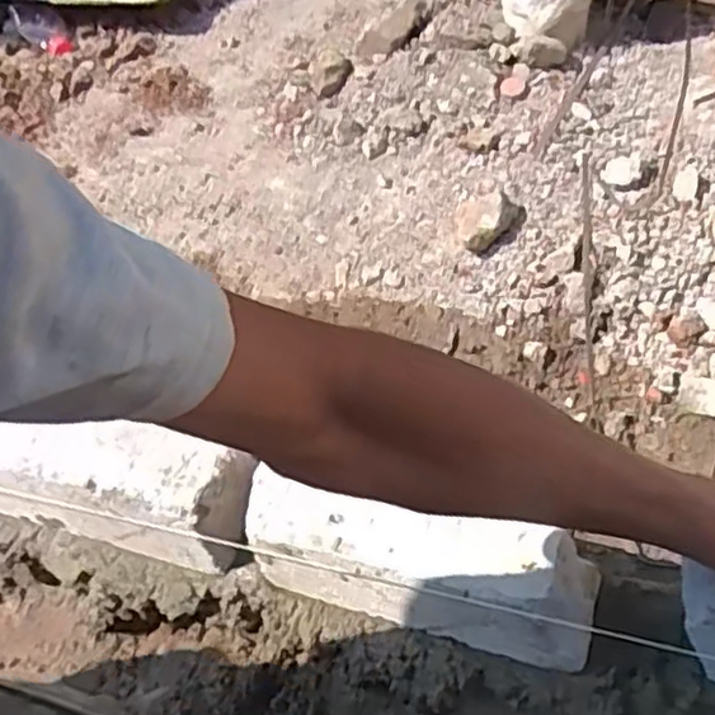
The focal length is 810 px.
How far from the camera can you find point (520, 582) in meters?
0.53

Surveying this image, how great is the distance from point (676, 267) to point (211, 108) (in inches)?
25.79

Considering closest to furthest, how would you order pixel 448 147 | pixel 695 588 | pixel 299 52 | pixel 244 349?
pixel 244 349, pixel 695 588, pixel 448 147, pixel 299 52

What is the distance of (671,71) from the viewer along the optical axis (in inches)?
38.67

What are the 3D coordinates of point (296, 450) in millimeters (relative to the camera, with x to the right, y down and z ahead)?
(-24, 38, 336)

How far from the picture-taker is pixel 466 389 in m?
0.36

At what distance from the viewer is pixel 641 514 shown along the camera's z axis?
1.297 feet

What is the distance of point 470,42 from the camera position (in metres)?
1.00

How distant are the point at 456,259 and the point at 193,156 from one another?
0.40 m

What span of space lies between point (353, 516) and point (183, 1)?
0.95 meters

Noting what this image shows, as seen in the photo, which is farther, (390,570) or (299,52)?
(299,52)

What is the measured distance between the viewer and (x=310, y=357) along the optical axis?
0.33 m

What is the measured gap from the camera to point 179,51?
3.929 feet

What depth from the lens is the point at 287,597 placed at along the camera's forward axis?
2.100 feet

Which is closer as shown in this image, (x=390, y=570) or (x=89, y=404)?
(x=89, y=404)

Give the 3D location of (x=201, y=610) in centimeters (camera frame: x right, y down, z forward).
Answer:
(-12.5, 20.4, 67.3)

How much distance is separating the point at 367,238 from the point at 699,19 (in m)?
0.61

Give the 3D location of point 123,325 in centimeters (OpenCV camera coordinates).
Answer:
(-7.3, -1.0, 26.2)

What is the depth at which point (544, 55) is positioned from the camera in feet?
3.22

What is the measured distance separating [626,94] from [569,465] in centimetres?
74.1

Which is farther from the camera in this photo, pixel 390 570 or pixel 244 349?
pixel 390 570

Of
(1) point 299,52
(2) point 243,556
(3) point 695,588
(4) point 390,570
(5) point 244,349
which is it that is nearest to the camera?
(5) point 244,349

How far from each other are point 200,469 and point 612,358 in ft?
1.40
